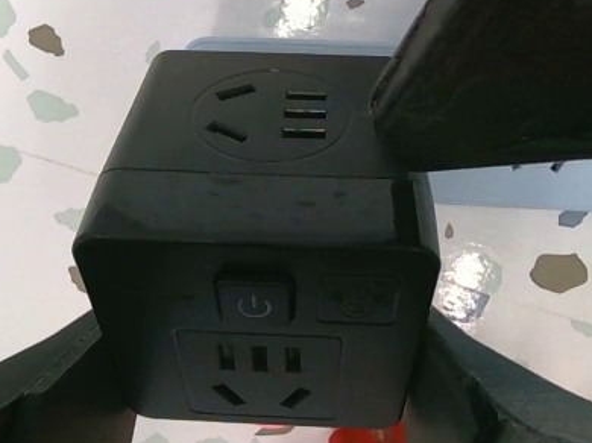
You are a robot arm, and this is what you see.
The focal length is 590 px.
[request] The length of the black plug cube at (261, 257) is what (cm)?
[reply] 8.0 centimeters.
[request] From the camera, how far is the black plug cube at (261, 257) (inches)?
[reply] 3.6 inches.
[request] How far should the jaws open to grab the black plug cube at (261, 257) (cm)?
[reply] 5.6 centimeters.
